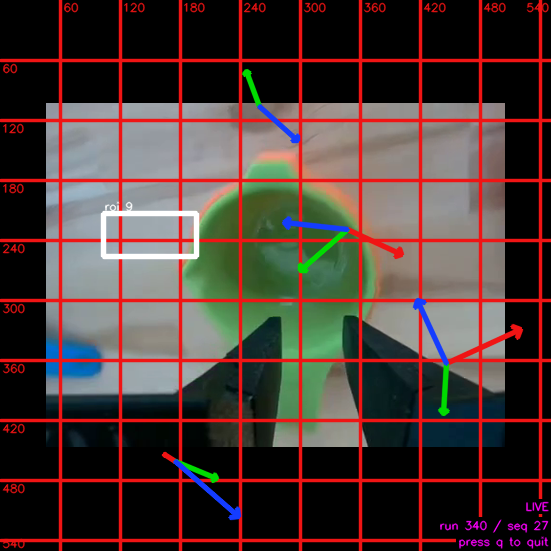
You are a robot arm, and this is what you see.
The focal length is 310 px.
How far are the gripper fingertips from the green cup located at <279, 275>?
About 7.2 cm straight-line.
